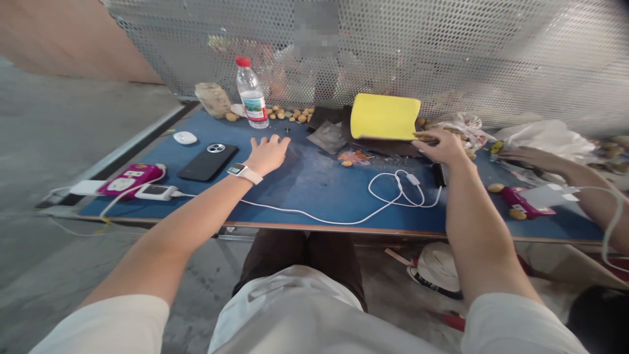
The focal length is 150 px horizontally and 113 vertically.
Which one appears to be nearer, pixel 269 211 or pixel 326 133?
pixel 269 211

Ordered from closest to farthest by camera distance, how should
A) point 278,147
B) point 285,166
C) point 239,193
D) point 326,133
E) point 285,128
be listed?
point 239,193 < point 278,147 < point 285,166 < point 326,133 < point 285,128

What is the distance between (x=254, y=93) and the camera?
1.386ft

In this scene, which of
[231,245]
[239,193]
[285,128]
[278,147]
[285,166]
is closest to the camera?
[239,193]

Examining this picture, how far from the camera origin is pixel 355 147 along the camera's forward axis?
1.599 feet

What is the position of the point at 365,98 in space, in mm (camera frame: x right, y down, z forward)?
(169, -336, 482)

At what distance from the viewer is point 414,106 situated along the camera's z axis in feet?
1.642

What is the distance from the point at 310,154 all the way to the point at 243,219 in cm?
28.3

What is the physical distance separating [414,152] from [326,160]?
282mm

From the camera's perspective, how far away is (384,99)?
19.08 inches

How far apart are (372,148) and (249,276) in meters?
0.635

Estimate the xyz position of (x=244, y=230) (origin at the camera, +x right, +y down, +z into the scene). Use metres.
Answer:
(-0.476, 0.481, 1.078)

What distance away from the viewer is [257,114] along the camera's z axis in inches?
18.24

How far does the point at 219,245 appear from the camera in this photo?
0.983 m

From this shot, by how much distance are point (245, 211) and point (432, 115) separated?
80.5 centimetres

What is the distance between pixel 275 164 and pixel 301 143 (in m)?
0.167

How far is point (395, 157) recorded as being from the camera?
18.97 inches

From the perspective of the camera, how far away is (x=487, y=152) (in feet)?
1.822

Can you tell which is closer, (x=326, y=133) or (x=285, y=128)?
(x=326, y=133)

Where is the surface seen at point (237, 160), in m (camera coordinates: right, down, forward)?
(-0.206, -0.069, 0.423)

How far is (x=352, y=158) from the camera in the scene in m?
0.456

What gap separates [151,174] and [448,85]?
36.00 inches

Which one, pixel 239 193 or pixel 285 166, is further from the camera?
pixel 285 166
